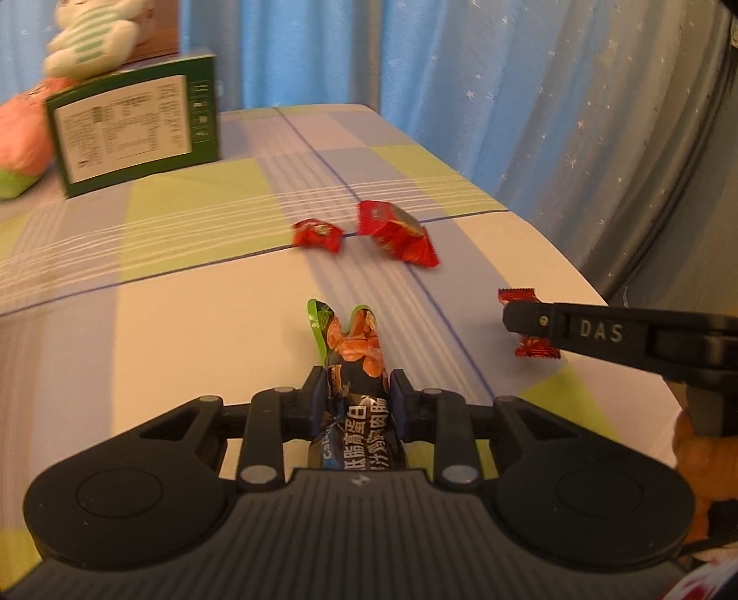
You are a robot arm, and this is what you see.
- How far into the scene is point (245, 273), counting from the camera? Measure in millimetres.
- approximately 238mm
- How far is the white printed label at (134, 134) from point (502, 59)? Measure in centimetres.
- approximately 67.8cm
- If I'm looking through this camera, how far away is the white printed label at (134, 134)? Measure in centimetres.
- approximately 28.6cm
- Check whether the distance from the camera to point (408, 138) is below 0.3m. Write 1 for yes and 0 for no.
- 0
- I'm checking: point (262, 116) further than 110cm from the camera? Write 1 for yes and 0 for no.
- 0
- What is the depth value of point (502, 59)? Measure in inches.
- approximately 21.7in
